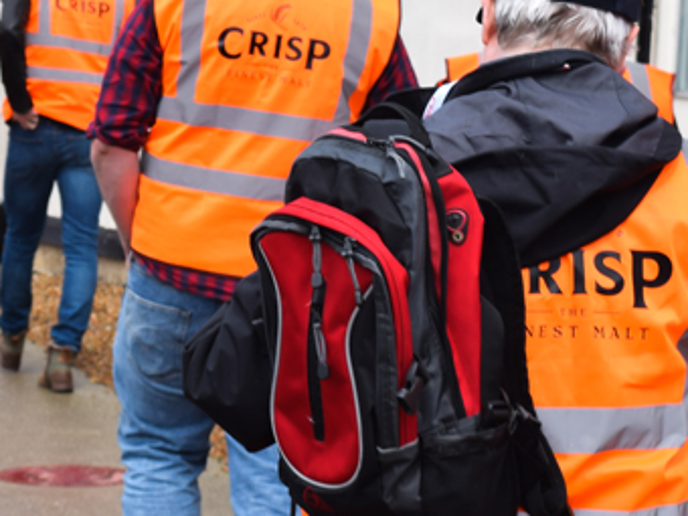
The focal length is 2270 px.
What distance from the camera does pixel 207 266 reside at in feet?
17.3

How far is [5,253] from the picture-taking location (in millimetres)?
10100

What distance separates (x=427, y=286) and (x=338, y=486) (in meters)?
0.28

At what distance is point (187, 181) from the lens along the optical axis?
212 inches

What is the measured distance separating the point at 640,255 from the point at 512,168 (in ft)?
0.71

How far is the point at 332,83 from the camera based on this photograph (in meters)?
5.39

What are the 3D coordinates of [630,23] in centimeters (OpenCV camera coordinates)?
(41, -34, 329)

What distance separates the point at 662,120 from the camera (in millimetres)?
3190

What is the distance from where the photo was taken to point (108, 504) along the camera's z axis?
7820 mm

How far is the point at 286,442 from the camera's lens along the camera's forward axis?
2989 mm

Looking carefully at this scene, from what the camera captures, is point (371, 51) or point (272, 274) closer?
point (272, 274)

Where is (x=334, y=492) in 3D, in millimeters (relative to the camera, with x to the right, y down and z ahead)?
(-12, 299, 2900)

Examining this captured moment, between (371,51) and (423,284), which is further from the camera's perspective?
(371,51)

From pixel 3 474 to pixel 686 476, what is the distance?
17.5ft

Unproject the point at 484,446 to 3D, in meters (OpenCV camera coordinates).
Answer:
(0.18, 0.24, 2.90)

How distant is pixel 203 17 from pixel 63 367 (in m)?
4.80

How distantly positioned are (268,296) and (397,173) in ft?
0.89

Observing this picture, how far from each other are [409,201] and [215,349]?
45 cm

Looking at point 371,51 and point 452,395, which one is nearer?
point 452,395

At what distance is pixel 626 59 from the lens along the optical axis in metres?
3.34

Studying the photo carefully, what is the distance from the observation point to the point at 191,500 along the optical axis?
5292mm
